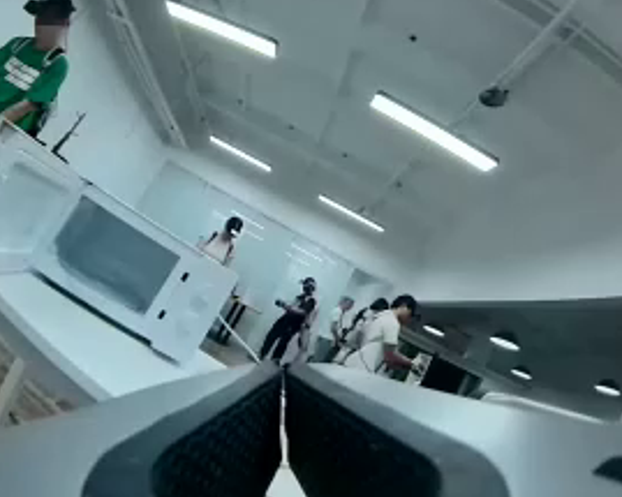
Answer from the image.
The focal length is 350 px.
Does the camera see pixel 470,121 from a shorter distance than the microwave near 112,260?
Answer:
nope
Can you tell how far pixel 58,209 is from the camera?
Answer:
Around 64.1 centimeters.
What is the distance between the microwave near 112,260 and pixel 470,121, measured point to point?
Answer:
About 361.6 centimeters.
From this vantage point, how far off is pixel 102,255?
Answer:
I'd estimate 75.0 centimeters.
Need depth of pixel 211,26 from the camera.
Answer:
Maybe 280.5 centimeters.
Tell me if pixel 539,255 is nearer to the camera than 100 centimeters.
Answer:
nope
